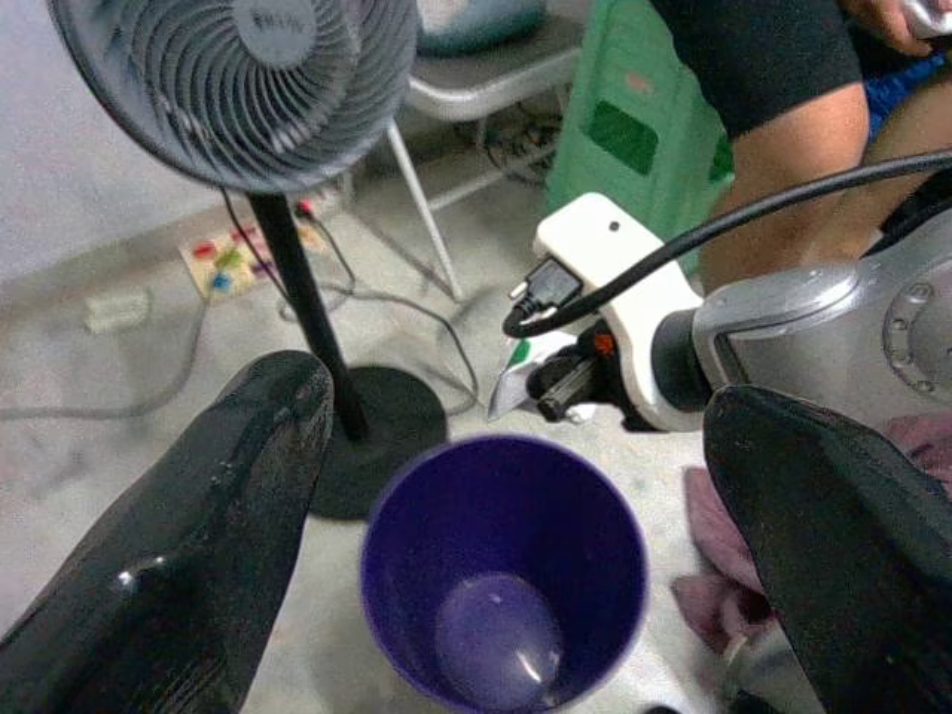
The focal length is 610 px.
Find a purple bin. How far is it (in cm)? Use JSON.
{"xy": [505, 571], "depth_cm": 80.7}
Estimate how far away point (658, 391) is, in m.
0.255
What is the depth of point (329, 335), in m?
0.763
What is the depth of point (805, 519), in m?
0.075
